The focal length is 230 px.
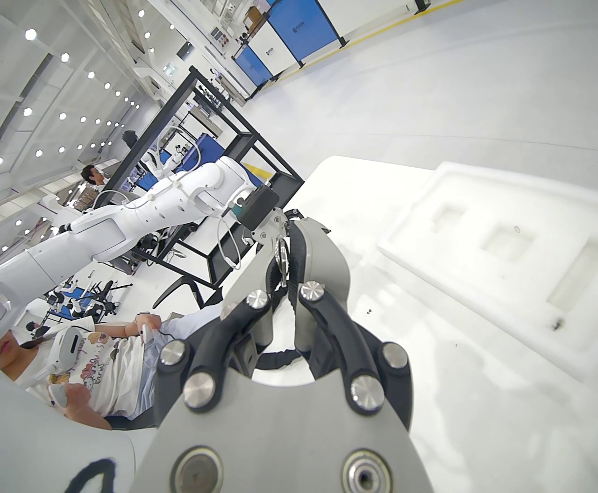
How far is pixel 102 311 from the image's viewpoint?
11.020ft

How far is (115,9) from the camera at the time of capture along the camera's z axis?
3.409 metres

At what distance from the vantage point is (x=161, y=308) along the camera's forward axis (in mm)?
2536

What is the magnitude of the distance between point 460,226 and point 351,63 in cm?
304.9

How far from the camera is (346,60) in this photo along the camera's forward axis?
106.81 inches

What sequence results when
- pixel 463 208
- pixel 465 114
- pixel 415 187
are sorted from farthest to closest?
pixel 465 114 > pixel 415 187 > pixel 463 208

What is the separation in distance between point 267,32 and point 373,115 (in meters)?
3.388

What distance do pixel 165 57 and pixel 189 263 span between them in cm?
520.3

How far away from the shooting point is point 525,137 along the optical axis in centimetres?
85.5

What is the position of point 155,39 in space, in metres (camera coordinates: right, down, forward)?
(-3.099, -4.359, 4.630)

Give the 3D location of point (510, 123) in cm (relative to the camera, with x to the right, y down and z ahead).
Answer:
(98.9, -50.8, 93.0)

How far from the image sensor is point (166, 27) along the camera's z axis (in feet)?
15.083

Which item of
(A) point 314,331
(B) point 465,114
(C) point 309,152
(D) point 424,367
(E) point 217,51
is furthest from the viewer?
(E) point 217,51

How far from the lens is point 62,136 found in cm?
435.0

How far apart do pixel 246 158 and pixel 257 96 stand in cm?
296.6

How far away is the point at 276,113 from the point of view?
137.54 inches

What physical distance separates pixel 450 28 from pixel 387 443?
8.622 feet

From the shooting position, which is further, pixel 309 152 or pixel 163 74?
pixel 163 74

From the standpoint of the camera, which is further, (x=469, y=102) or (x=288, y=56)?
(x=288, y=56)

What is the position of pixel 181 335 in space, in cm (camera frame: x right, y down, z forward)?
(-42.8, 38.3, 83.0)

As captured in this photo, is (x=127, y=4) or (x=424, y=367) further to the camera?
(x=127, y=4)

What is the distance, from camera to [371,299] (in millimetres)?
407

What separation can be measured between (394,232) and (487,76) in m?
1.480
